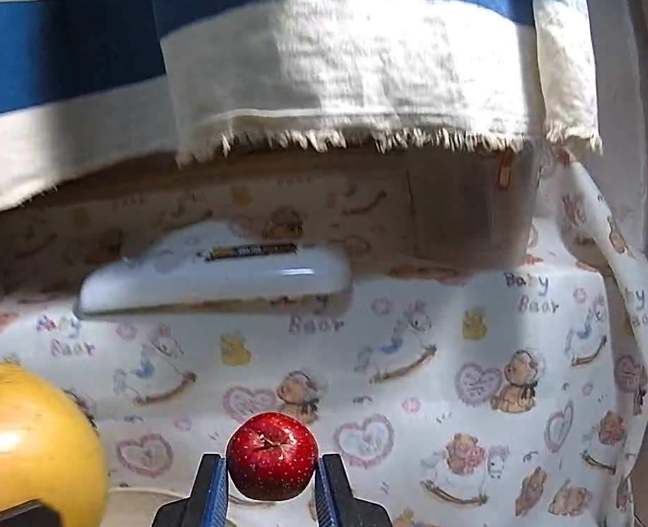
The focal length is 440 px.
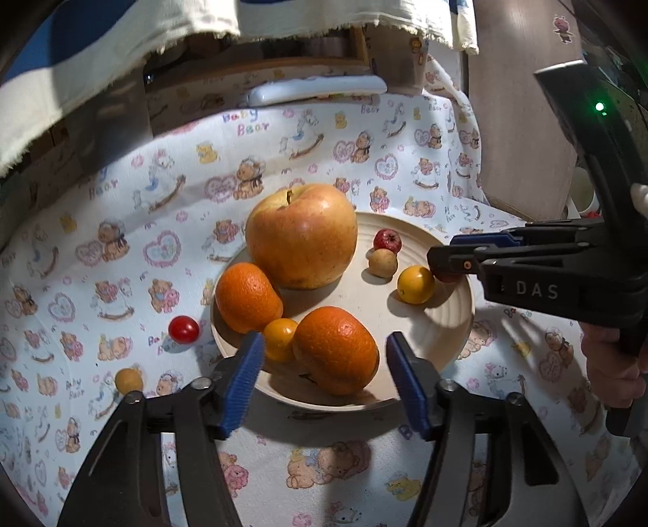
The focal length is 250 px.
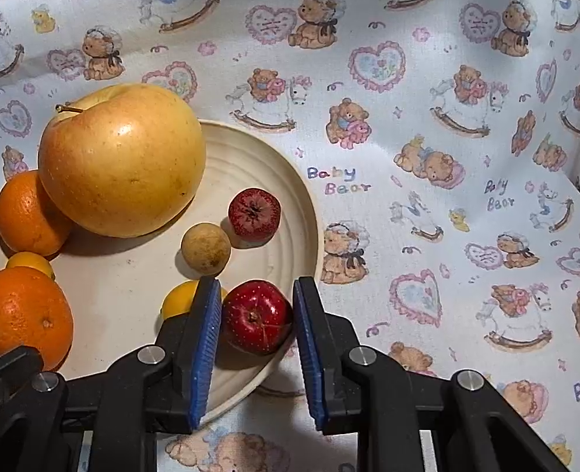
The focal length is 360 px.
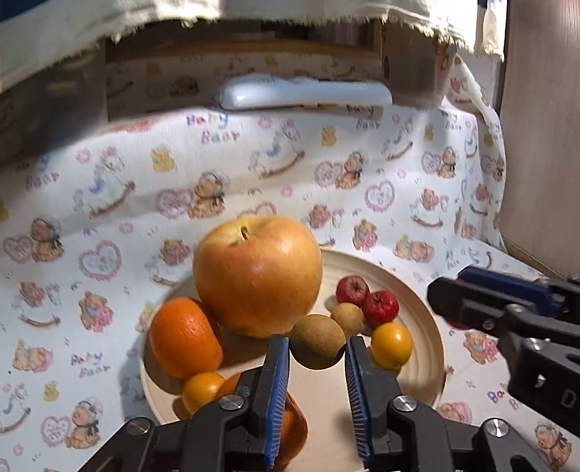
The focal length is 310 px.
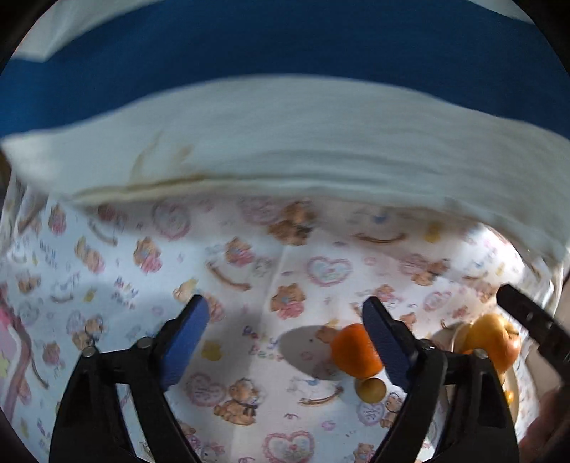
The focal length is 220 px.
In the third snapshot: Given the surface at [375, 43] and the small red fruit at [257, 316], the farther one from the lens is the surface at [375, 43].
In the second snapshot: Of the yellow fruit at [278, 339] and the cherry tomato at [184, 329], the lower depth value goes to the yellow fruit.
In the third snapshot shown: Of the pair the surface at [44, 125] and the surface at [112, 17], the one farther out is the surface at [44, 125].
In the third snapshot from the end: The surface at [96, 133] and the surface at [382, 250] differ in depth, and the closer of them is the surface at [96, 133].
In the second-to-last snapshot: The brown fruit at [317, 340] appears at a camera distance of 113 millimetres.
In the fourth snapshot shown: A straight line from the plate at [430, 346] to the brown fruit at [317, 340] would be 108 millimetres long.
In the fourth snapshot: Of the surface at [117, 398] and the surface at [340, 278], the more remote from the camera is the surface at [340, 278].
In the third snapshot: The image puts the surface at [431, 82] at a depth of 193 millimetres.
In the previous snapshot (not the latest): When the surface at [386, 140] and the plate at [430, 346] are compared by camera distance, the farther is the surface at [386, 140].
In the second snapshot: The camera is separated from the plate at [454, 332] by 141 millimetres.
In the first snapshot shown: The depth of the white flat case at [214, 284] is 196 millimetres.
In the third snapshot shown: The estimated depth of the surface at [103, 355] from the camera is 144 millimetres.
